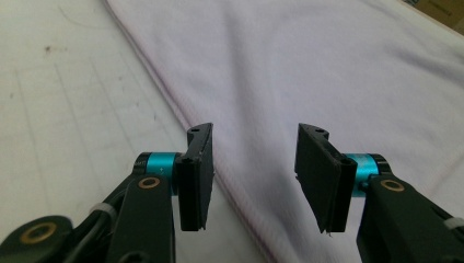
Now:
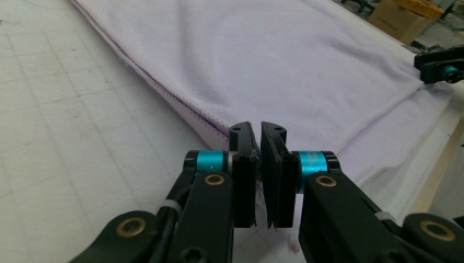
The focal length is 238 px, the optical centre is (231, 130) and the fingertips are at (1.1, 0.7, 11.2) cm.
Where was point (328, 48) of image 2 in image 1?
[395, 61]
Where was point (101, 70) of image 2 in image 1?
[149, 103]
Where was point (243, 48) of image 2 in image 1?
[300, 68]
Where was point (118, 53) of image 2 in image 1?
[158, 85]
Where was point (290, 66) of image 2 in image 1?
[354, 89]
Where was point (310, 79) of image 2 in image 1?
[378, 105]
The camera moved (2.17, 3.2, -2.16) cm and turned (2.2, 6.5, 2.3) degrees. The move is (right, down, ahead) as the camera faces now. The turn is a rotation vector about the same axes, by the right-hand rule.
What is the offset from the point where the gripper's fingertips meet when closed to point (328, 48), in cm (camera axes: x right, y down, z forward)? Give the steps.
Same point in image 1: (395, 61)
Lens distortion: small
Without the rotation = (395, 61) rotated by (-2.2, -6.5, -2.3) degrees = (354, 70)
Disparity in x = 354 − 328 = 26 px
Pixels from centre = 354 − 231 = 123 px
Depth = (focal length × move right − pixels from centre × move ahead) / disparity = (238 × 2.17 − 123 × (-2.16)) / 26 = (516.46 − (-265.68)) / 26 = 782.14 / 26 = 30.1 cm
Right of the camera ≈ 12.5 cm
Down from the camera ≈ -10.4 cm
From the fingertips = (right, down, depth) − fingertips = (12.5, -10.4, 30.1) − (1.1, 0.7, 11.2) = (11.4, -11.1, 18.9) cm
Between the fingers? no
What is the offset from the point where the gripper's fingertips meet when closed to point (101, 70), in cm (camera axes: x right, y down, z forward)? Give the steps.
Same point in image 1: (149, 103)
Lens distortion: small
Without the rotation = (149, 103) rotated by (-2.2, -6.5, -2.3) degrees = (117, 115)
Disparity in y = 115 − 70 = 45 px
Pixels from centre = 115 − 130 = -15 px
Depth = (focal length × move down − pixels from centre × move ahead) / disparity = (238 × 3.2 − (-15) × (-2.16)) / 45 = (761.6 − 32.4) / 45 = 729.2 / 45 = 16.2 cm
Right of the camera = (x − centre x) × depth / focal length = (101 − 231) × 16.2 / 238 = -8.8 cm
Down from the camera = (y − centre y) × depth / focal length = (70 − 130) × 16.2 / 238 = -4.1 cm
From the fingertips = (right, down, depth) − fingertips = (-8.8, -4.1, 16.2) − (1.1, 0.7, 11.2) = (-9.9, -4.8, 5.0) cm
Between the fingers? no
